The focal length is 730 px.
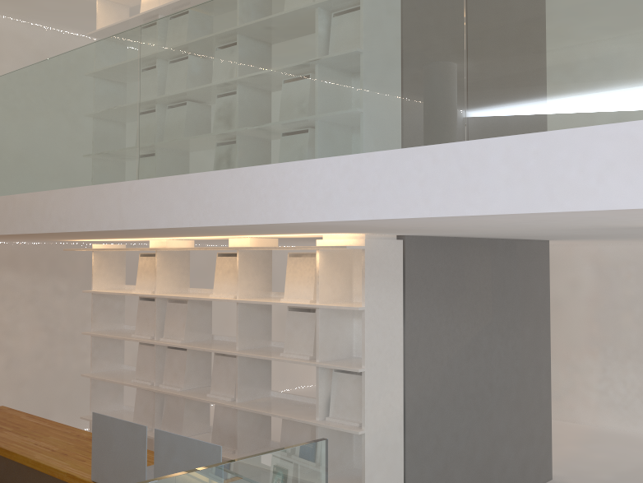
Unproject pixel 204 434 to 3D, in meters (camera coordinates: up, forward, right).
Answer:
(-1.36, 5.22, -0.82)

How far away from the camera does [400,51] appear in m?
2.45

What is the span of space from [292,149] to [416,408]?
82.7 inches

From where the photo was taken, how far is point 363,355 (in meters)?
3.95

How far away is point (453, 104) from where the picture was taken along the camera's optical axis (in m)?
2.30

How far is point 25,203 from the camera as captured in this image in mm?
4046

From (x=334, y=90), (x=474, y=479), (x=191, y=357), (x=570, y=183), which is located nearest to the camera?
(x=570, y=183)

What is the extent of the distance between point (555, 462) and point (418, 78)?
4.63 meters

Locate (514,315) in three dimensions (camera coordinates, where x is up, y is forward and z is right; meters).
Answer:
(-0.53, 5.16, 1.37)

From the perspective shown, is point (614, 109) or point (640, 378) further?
point (640, 378)

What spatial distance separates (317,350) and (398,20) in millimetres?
2222

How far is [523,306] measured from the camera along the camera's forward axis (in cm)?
526

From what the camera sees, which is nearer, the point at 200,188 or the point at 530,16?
the point at 530,16

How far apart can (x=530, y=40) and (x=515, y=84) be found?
0.44ft

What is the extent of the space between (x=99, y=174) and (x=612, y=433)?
18.1 feet

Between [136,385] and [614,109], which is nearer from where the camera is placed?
[614,109]

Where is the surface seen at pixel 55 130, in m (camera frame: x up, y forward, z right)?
(0.61, 4.06, -1.46)

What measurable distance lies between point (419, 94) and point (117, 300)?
4.30 m

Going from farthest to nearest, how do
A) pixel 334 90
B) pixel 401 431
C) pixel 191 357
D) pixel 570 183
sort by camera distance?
pixel 191 357, pixel 401 431, pixel 334 90, pixel 570 183

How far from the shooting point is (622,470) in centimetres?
577

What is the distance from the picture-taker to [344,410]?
13.5 feet

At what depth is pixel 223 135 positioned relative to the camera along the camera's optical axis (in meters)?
3.08

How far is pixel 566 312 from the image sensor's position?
7.47 metres
